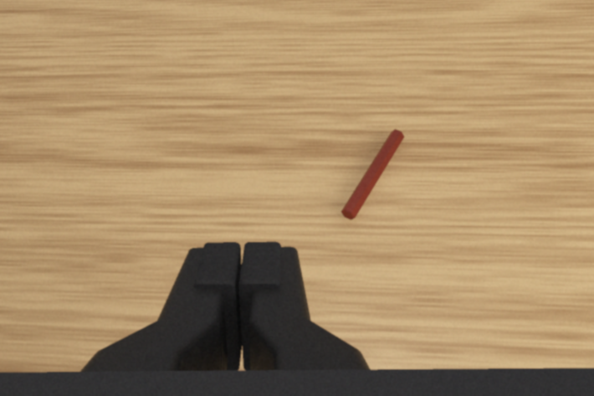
Operator: Would the driver bit at [372, 175] remain out ahead of the end effector after it moves 130 millimetres forward? Return a boolean.
Robot: False
Operator: What lateral correction lines the TCP up with the driver bit at [372, 175]? No need to be exact. Write numbers in words.
Robot: Forty millimetres to the right.
Operator: Is point [505, 105] leftwards compared to the claw? Return a boolean.
Robot: False
Operator: Point [103, 326]: lateral and vertical shift needed to align the TCP? No need to be exact. Write numbers in words.
Robot: Forty-nine millimetres to the left; forty-five millimetres down.
